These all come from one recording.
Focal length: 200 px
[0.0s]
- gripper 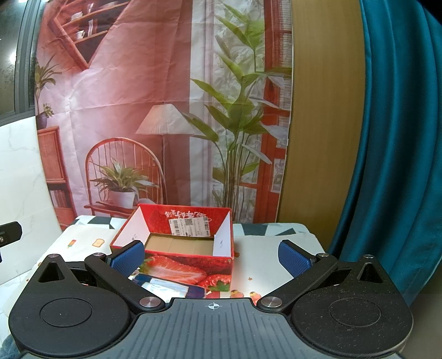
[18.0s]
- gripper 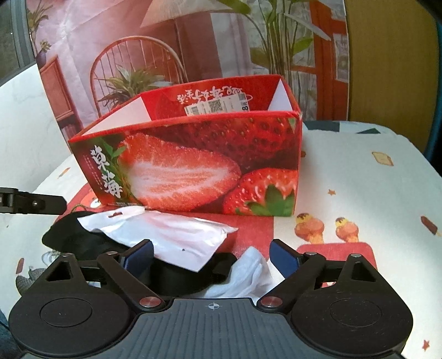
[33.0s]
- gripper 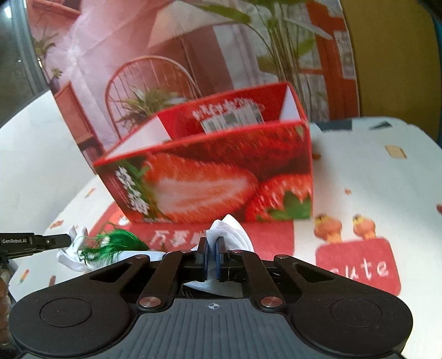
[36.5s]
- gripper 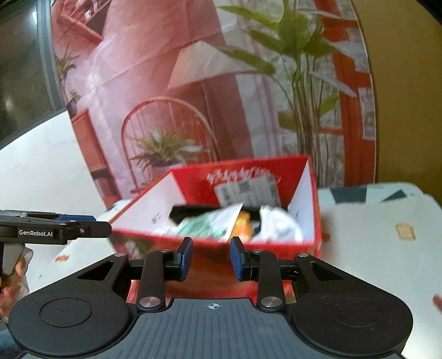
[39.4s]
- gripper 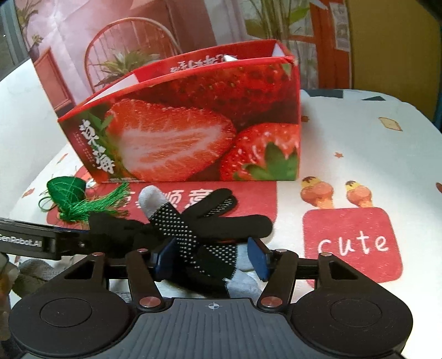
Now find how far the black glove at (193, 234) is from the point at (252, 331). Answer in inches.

roughly 4.6 in

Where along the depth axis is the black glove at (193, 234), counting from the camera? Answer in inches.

It's about 6.3 in away.

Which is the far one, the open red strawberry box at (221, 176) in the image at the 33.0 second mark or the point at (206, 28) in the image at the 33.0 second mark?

My answer is the point at (206, 28) in the image at the 33.0 second mark.

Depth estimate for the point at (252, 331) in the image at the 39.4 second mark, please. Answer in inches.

About 1.8 in.

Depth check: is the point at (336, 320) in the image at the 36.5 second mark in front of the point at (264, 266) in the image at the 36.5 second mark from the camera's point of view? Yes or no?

Yes.

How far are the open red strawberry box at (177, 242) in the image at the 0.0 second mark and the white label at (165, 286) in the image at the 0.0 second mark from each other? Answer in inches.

My estimate is 10.2 in.

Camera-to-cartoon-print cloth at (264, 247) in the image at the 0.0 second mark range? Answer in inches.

Roughly 26.0 in.

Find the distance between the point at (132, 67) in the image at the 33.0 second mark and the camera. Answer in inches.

Around 23.3 in.

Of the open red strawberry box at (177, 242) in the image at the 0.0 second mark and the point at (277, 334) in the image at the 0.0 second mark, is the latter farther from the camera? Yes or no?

No.

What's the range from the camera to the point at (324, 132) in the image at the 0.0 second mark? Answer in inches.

It's roughly 25.9 in from the lens.

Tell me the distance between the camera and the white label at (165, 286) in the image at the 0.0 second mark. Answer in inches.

Close to 16.5 in.

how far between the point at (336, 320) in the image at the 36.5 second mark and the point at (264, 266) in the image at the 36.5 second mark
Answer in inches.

It comes to 1.6 in.

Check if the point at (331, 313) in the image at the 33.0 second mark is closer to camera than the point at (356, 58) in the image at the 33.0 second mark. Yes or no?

Yes.

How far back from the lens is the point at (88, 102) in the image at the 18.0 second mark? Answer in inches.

It's about 27.1 in away.

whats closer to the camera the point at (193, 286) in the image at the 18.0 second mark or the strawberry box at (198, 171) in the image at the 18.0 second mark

The point at (193, 286) in the image at the 18.0 second mark is closer to the camera.

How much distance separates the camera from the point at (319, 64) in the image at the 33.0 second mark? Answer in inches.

It's roughly 17.5 in from the lens.

